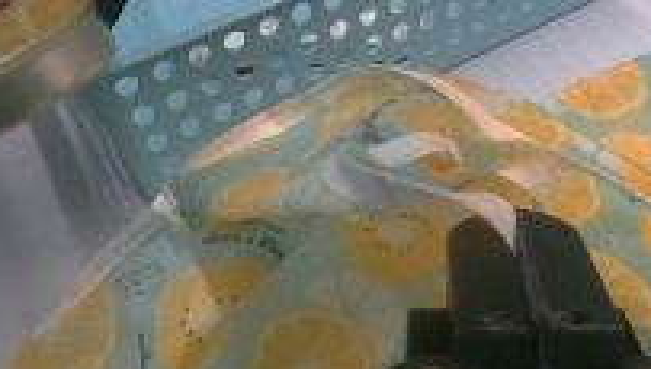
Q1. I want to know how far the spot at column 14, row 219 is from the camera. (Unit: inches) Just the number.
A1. 13.7

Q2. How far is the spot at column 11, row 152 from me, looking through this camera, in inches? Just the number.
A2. 14.9

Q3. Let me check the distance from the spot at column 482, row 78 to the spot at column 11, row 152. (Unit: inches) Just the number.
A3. 9.4

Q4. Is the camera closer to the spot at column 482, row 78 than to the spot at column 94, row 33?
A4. no

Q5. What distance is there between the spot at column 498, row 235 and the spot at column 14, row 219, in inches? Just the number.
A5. 11.3

